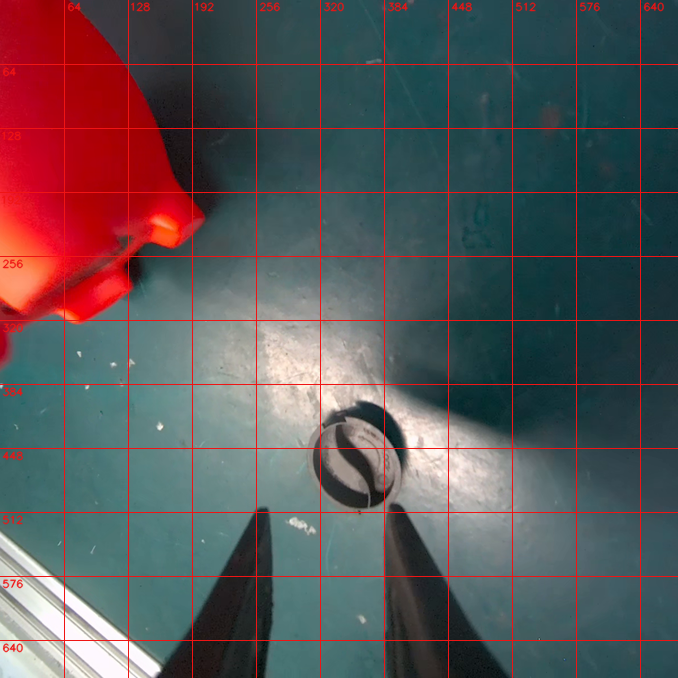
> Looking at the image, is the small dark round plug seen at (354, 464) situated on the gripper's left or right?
The small dark round plug seen at (354, 464)? right.
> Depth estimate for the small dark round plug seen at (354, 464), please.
5.7 in.
